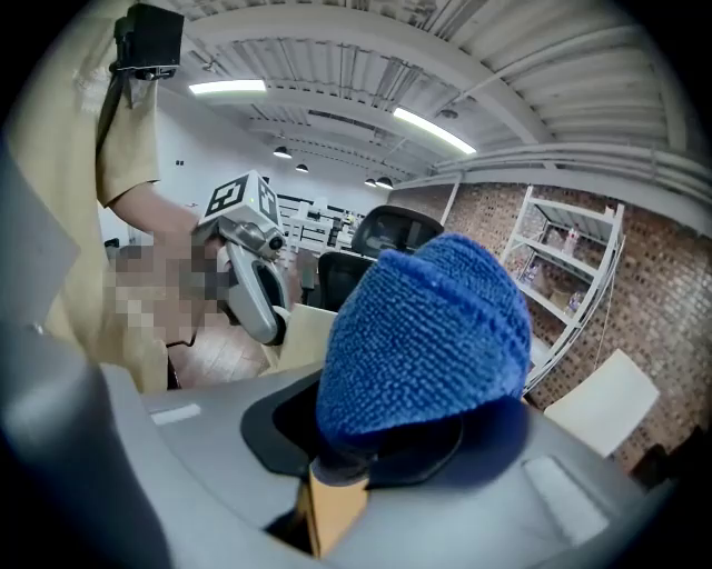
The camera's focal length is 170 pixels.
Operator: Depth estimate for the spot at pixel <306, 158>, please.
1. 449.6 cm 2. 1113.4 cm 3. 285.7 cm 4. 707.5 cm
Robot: 1
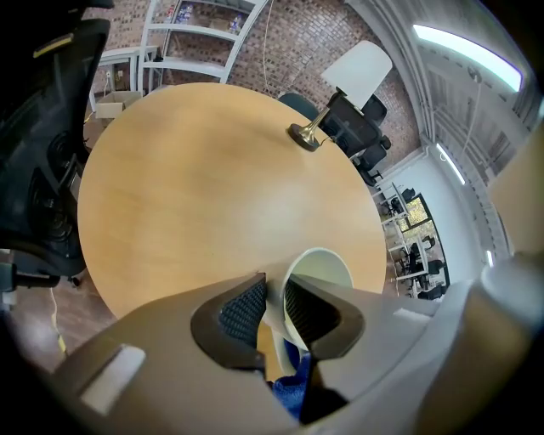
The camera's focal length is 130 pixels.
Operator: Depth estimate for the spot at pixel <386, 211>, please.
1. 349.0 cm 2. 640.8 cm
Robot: 1
